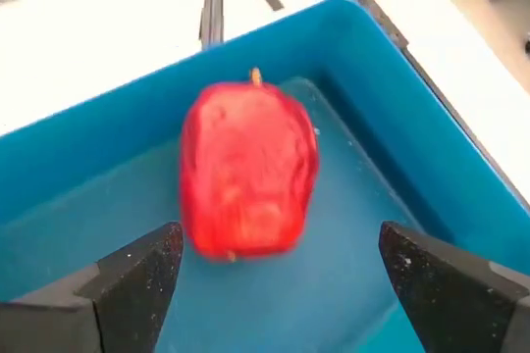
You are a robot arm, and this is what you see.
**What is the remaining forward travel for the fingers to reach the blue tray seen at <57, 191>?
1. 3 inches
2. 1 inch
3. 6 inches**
1. 3 inches

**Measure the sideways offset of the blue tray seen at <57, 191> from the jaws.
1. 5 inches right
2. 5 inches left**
2. 5 inches left

